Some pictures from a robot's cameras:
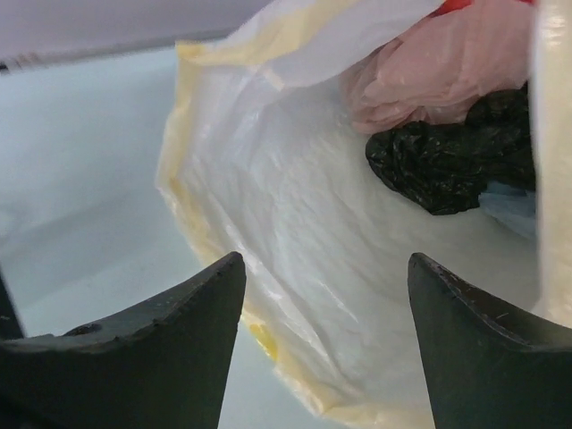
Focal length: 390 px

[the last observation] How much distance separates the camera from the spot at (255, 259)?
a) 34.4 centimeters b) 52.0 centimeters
a)
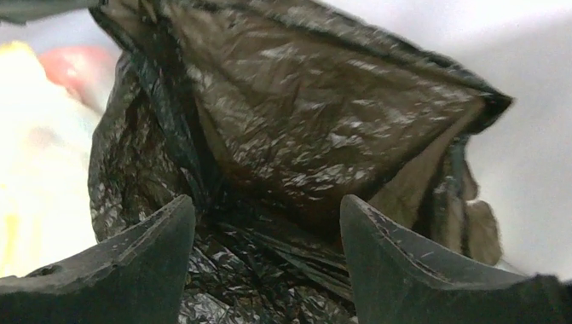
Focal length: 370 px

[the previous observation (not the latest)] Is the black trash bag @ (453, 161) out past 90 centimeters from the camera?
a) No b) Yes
a)
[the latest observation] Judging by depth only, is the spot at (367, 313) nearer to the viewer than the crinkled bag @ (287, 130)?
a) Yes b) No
a)
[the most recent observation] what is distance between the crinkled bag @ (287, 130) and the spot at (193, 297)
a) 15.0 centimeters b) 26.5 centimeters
a)
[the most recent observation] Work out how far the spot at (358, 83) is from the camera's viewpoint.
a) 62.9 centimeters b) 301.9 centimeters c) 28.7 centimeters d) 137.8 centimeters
c)
